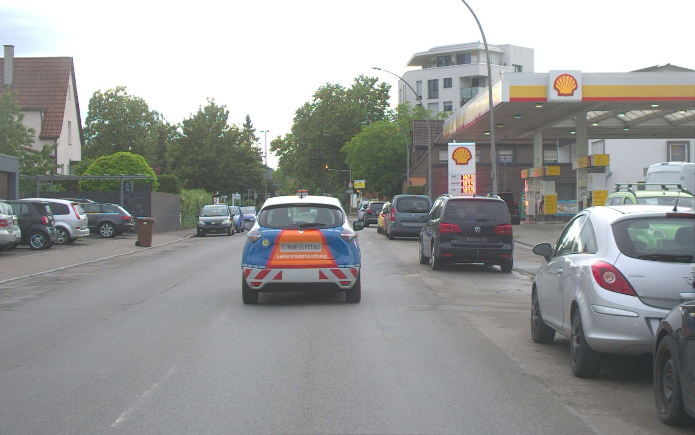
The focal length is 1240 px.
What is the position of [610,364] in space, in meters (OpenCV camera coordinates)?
(2.16, 1.22, 10.08)

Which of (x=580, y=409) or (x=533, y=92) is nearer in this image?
(x=580, y=409)

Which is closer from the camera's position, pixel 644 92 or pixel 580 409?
pixel 580 409

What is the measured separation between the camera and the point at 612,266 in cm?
1013

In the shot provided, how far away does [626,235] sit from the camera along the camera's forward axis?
33.8 ft

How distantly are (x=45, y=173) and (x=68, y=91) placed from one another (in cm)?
1754

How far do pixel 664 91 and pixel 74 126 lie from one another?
41.6 m

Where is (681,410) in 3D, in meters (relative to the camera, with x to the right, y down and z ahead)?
(2.22, 1.29, 8.17)

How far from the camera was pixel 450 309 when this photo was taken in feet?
55.8

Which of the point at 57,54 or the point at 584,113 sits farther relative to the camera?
the point at 57,54

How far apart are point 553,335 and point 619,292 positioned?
277 centimetres

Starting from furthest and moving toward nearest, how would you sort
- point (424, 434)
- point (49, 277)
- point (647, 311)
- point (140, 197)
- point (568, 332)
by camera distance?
1. point (140, 197)
2. point (49, 277)
3. point (568, 332)
4. point (647, 311)
5. point (424, 434)

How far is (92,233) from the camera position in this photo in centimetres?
4275

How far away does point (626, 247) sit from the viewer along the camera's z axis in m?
10.2

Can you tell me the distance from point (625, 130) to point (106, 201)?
2985cm

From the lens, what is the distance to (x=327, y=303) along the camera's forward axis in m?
17.6

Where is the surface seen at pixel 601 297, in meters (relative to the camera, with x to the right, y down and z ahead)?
(2.09, 0.68, 10.07)

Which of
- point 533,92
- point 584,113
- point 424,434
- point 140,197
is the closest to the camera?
point 424,434

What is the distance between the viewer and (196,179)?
79108 millimetres

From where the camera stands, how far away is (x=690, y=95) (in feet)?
152

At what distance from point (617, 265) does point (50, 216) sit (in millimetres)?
30949

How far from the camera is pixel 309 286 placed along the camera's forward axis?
16.8 meters

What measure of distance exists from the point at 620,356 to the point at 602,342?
0.18 metres
